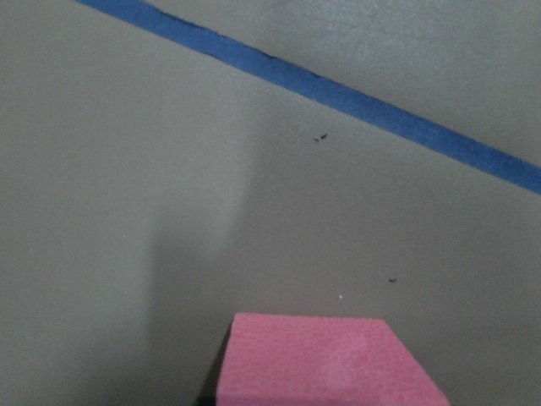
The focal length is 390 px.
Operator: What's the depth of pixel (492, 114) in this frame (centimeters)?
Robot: 15.6
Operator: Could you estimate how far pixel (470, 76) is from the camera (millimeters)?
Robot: 155
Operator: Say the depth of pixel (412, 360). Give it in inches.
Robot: 4.9
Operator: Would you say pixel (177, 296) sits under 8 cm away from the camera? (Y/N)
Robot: N
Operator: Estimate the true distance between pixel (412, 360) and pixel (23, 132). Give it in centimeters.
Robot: 16.7
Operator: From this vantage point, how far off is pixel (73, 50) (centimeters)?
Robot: 15.4
